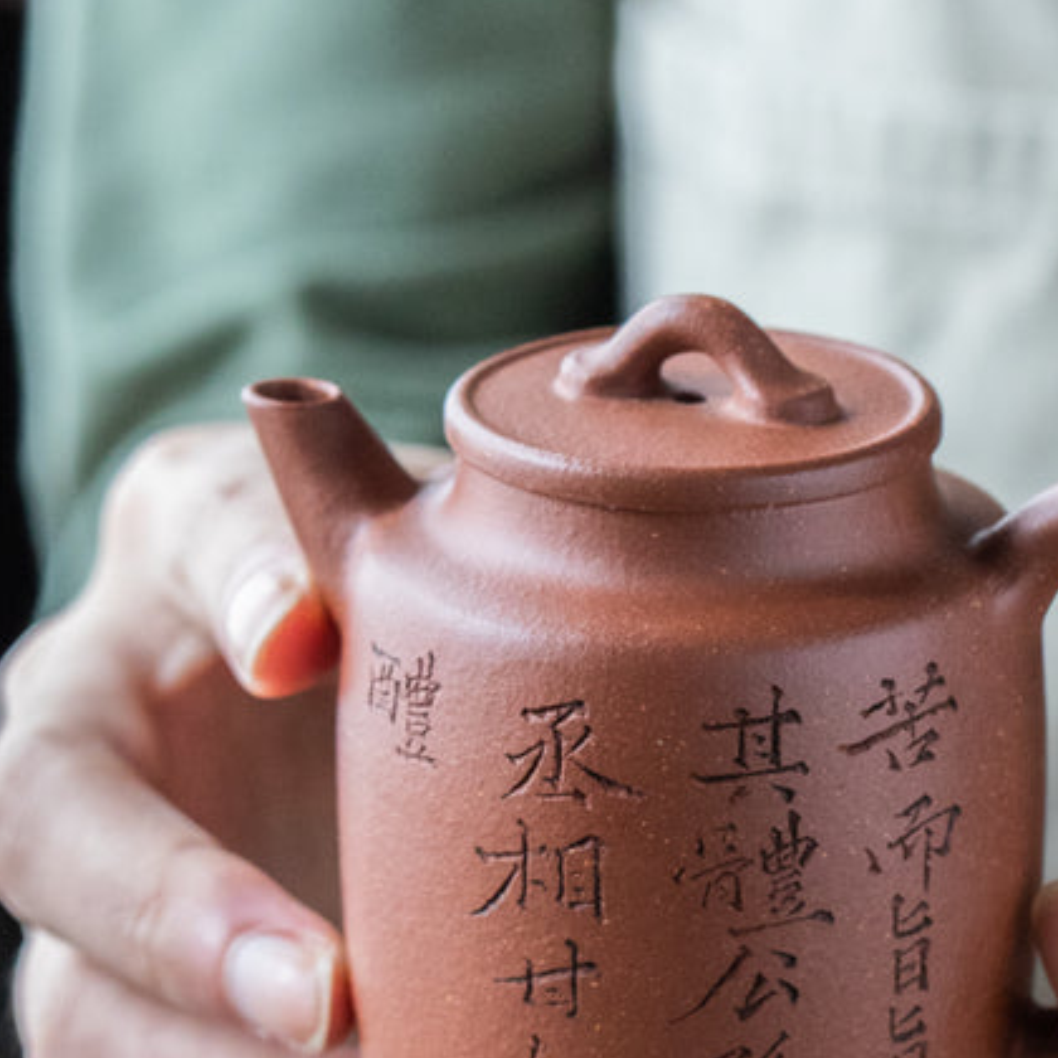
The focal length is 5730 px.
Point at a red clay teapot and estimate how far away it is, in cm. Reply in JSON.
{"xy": [714, 772], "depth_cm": 59.6}
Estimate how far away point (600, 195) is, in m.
0.874
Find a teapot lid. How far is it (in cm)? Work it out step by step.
Position in the image: (691, 414)
Edge pixels: (447, 414), (933, 409)
Size in pixels = √((933 - 447)² + (414 - 409)²) = 486 px
Physical size ≈ 5.2 cm
Distance from the camera = focal length × physical size / size in pixels = 5730 × 5.2 / 486 = 61.3 cm
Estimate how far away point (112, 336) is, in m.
0.833
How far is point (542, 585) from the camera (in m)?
0.600
